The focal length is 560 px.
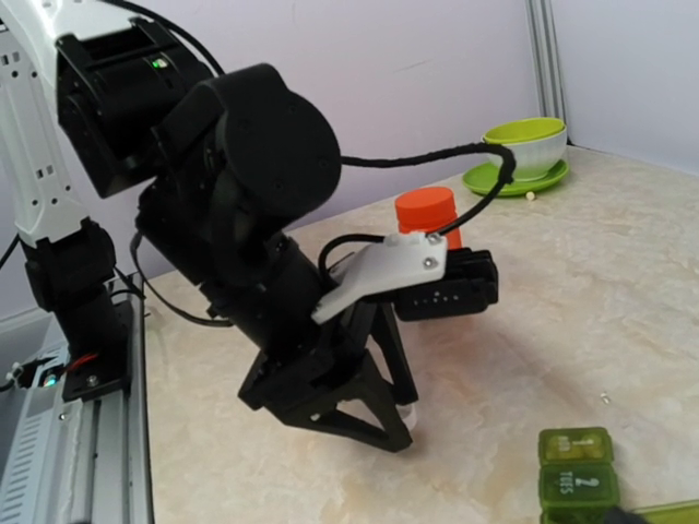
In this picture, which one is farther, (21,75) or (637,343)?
(21,75)

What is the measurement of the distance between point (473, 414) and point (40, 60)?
1.159 feet

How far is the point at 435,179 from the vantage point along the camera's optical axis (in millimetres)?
904

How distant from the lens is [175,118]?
0.238 m

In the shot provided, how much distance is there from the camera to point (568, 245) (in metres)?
0.564

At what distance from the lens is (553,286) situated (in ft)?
1.634

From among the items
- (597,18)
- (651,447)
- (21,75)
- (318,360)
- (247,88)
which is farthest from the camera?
(597,18)

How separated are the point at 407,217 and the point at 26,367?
46.0 cm

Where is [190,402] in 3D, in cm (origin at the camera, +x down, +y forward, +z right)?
(12.0, 46.1, -13.2)

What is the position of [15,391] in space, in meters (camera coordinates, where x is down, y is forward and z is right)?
(0.138, 0.536, -0.351)

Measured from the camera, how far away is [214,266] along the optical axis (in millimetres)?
269

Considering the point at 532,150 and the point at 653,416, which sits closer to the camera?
the point at 653,416

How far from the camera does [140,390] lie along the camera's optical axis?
1.619 feet

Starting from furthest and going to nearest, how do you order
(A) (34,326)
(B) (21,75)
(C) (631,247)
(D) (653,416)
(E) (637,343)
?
(A) (34,326)
(C) (631,247)
(B) (21,75)
(E) (637,343)
(D) (653,416)

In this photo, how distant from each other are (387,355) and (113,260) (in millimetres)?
334

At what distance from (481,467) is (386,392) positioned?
0.277 ft

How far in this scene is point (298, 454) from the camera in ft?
1.228

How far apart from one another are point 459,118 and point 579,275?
46.3 cm

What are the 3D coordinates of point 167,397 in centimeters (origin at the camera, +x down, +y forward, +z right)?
(12.0, 47.3, -15.6)

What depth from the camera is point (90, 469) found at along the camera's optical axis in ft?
1.318

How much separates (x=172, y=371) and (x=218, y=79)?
36.4 cm

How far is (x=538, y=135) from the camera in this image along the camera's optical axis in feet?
2.503

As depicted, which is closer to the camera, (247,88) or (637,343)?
(247,88)
